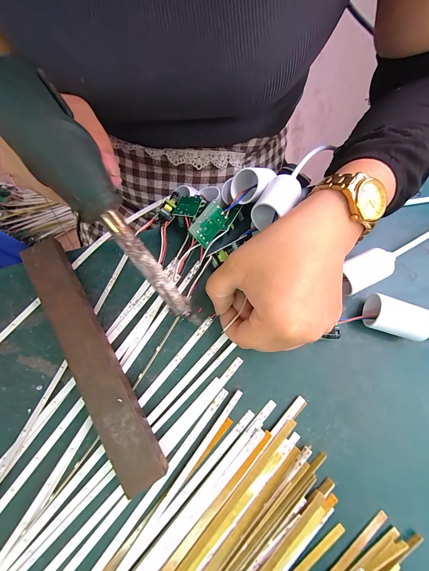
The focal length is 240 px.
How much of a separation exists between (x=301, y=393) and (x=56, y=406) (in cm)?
19.8

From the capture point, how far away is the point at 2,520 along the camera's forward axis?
6.78 inches

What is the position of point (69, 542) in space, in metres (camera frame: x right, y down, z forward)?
(-0.103, 0.183, 0.170)

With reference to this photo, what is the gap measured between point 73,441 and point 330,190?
0.851 feet

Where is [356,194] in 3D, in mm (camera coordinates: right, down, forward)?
(89, -58, 155)

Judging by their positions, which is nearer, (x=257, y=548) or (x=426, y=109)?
(x=257, y=548)

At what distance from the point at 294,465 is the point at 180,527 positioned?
93mm

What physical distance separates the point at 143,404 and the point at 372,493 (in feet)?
0.62

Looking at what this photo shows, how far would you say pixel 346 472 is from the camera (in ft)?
0.62

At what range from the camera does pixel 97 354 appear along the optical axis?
7.22 inches

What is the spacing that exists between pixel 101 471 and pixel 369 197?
0.27 metres

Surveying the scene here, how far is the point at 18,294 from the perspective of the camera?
211 mm

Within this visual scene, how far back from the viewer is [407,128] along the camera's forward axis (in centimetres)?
18.6

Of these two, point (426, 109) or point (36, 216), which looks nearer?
point (426, 109)

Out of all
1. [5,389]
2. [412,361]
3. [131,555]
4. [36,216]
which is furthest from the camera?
[36,216]

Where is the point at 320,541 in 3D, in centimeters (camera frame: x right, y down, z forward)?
(7.6, 18.6, 17.6)

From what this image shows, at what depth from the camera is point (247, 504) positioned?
17.7 cm

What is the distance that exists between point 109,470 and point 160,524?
2.08 inches

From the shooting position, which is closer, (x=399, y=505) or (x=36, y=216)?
(x=399, y=505)

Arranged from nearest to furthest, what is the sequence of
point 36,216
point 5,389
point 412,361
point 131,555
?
point 131,555, point 5,389, point 412,361, point 36,216

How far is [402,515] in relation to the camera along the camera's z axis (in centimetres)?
18.5

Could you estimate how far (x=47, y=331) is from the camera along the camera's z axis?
8.09 inches

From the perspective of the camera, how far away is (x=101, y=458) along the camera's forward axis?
0.592 feet
